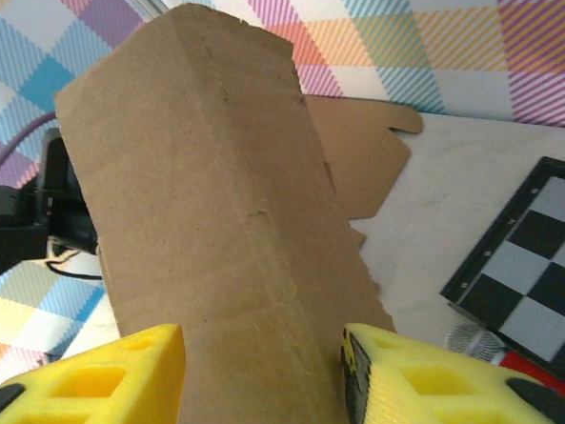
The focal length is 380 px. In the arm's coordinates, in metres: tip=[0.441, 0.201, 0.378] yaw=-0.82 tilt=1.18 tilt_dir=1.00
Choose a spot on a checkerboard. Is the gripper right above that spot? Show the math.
Checkerboard: at (517, 268)
Where the gripper would land: (268, 346)
Error right in the picture ≈ 0.092 m
Error up in the picture ≈ 0.133 m
Picture right, in the arm's axes = (cos(yaw), sin(yaw)) = (cos(-0.82), sin(-0.82)) = (0.682, -0.731)
Picture up, in the arm's axes = (-sin(yaw), cos(yaw)) = (0.731, 0.682)
Move = error right × picture right + error up × picture up = 0.092 × (0.682, -0.731) + 0.133 × (0.731, 0.682) = (0.160, 0.023) m
New position = tip + move = (0.441, 0.201) + (0.160, 0.023) = (0.601, 0.224) m
Distance to move = √(0.160² + 0.023²) = 0.162 m
Lined up (within 0.02 m)? 0.162 ≥ 0.02, so no
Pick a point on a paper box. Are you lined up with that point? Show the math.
Paper box: at (212, 211)
Where the gripper would land: (268, 346)
Error right in the picture ≈ -0.004 m
Error up in the picture ≈ 0.031 m
Picture right, in the arm's axes = (cos(yaw), sin(yaw)) = (cos(-0.82), sin(-0.82)) = (0.682, -0.731)
Picture up, in the arm's axes = (-sin(yaw), cos(yaw)) = (0.731, 0.682)
Move = error right × picture right + error up × picture up = -0.004 × (0.682, -0.731) + 0.031 × (0.731, 0.682) = (0.020, 0.024) m
New position = tip + move = (0.441, 0.201) + (0.020, 0.024) = (0.461, 0.225) m
Distance to move = √(0.020² + 0.024²) = 0.031 m
Lined up (within 0.02 m)? 0.031 ≥ 0.02, so no
